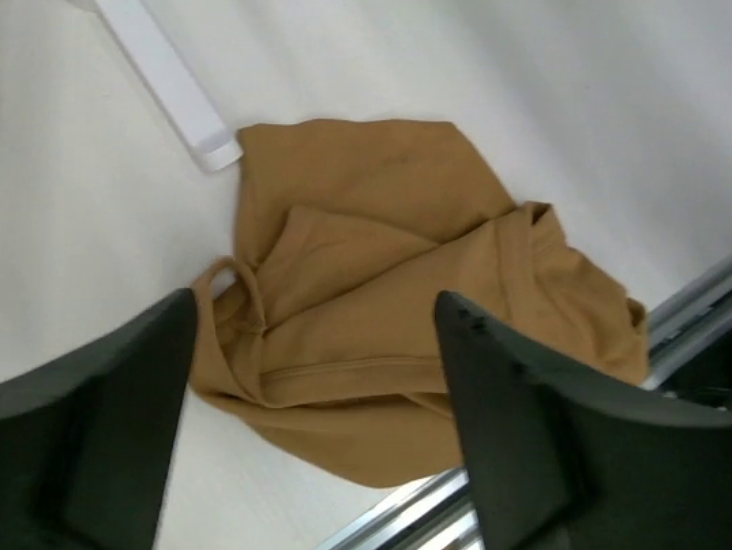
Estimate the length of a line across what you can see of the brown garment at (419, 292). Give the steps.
Actual size ≈ 26.1 cm
Edge pixels: (419, 122), (419, 476)
Size in the image = 476 - 122 = 354 px
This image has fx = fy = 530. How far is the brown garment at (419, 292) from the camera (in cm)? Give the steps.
Depth = focal length * actual size / size in the image = 530 * 26.1 / 354 = 39.1 cm
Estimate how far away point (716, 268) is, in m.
0.443
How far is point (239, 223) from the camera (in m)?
0.380
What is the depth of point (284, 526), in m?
0.349
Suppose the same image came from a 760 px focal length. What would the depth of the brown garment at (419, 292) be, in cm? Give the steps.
Depth = focal length * actual size / size in the image = 760 * 26.1 / 354 = 56.0 cm
